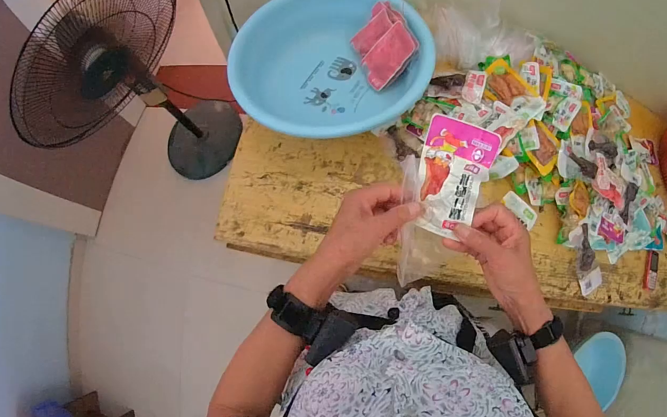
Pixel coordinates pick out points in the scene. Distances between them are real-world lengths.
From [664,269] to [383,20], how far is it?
3.181 feet

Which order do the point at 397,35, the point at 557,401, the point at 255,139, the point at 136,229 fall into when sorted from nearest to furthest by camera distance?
the point at 557,401 < the point at 397,35 < the point at 255,139 < the point at 136,229

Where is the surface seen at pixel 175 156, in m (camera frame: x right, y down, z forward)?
(-0.888, -0.296, 1.651)

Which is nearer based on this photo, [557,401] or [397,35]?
[557,401]

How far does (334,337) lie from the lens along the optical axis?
0.341m

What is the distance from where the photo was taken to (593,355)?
33.58 inches

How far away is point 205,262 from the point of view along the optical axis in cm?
175.0

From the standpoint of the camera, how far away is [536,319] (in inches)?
11.86

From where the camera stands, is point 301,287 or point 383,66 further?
point 383,66

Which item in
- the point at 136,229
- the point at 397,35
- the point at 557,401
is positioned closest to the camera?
the point at 557,401

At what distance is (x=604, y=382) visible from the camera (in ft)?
2.609

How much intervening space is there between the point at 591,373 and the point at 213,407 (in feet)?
4.368

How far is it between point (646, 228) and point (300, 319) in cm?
83.3

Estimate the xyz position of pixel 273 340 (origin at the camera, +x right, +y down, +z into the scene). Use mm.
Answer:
(-67, 134, 319)

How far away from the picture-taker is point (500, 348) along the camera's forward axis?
1.020 ft

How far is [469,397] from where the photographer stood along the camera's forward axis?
0.237 metres

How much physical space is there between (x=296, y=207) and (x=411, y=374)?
0.397 metres

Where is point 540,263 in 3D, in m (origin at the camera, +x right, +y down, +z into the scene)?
(0.423, 0.110, 0.568)

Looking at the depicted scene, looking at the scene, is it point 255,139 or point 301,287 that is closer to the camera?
point 301,287

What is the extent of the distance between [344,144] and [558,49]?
0.586 metres

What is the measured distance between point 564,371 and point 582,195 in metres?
0.436

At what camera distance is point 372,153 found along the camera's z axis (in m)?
0.624

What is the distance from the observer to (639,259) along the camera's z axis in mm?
549
